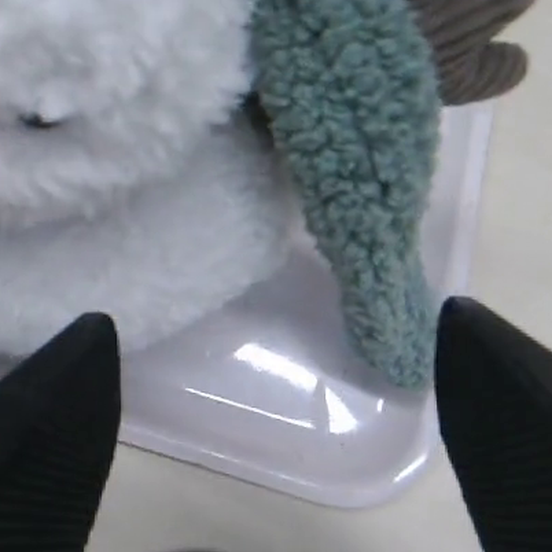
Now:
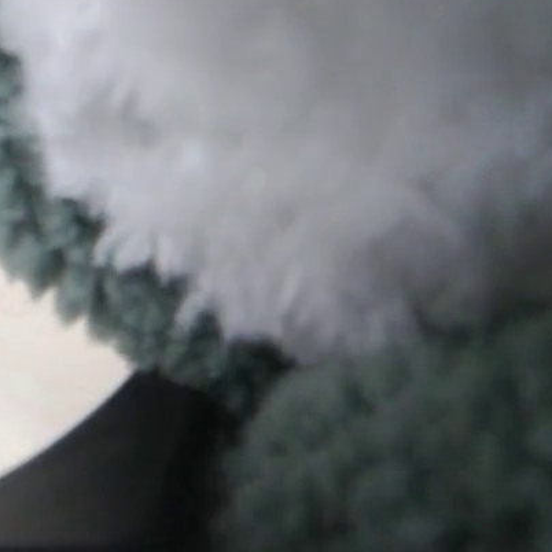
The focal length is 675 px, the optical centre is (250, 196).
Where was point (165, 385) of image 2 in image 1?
on the gripper
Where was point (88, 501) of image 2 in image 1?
on the gripper
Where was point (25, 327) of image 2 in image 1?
out of view
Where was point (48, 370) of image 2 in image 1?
out of view
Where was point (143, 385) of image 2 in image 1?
on the gripper
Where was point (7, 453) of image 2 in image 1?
out of view
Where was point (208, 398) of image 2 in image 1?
on the gripper
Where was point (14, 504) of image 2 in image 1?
on the gripper
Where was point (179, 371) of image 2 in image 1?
on the gripper
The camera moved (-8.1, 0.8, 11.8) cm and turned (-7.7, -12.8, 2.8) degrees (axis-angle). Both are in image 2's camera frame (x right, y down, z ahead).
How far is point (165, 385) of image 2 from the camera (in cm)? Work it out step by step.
In image 1: it moves with the camera, so can't triangulate
Estimated depth ~ 8.8 cm
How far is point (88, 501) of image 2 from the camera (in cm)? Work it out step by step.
In image 1: it moves with the camera, so can't triangulate
Estimated depth ~ 6.0 cm
